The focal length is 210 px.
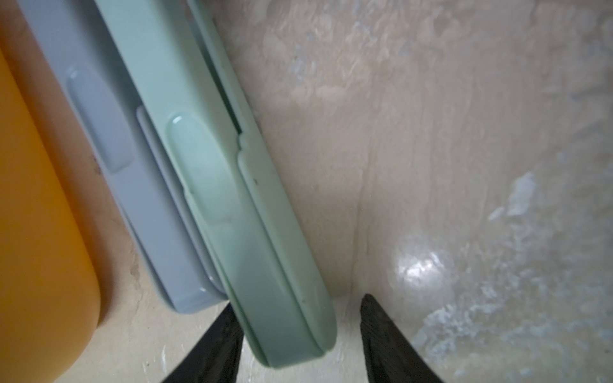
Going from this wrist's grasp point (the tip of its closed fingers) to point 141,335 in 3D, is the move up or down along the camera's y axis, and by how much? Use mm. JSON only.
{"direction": "down", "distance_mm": 29}

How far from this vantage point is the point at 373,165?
9.3 centimetres

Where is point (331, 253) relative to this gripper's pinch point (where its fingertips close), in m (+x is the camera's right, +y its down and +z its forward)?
(0.013, -0.023, 0.005)

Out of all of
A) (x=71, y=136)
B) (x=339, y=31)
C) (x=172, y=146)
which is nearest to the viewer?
(x=172, y=146)

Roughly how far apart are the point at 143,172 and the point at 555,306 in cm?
16.5

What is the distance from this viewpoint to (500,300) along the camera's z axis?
8.9cm

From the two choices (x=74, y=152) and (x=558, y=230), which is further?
(x=74, y=152)

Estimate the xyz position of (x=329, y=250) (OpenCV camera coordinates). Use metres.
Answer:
(0.012, 0.026, 0.100)

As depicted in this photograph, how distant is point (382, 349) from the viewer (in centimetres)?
7.2

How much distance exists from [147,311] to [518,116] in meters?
0.198

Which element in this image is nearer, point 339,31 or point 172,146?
point 172,146

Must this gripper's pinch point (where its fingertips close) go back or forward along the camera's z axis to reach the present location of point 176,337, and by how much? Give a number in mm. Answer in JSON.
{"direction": "forward", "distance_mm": 26}

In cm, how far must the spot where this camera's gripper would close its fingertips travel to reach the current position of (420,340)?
5.4

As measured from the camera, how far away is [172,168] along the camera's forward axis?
2.98 inches

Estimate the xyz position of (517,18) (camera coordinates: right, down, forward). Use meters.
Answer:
(0.078, -0.059, 0.078)

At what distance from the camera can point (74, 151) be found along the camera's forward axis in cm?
12.0

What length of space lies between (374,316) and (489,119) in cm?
8.4

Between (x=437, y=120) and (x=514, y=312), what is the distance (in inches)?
3.19

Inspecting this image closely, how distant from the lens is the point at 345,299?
10.1cm

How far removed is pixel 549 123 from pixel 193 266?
14.0 cm

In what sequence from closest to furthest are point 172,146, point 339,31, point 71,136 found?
point 172,146, point 339,31, point 71,136

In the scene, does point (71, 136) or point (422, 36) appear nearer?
point (422, 36)

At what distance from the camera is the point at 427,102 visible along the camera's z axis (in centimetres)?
8.6

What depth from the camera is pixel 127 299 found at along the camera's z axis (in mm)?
124

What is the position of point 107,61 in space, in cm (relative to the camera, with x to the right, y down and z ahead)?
(-6.7, -4.1, 7.3)

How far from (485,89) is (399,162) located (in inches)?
1.56

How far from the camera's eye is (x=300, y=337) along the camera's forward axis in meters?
0.072
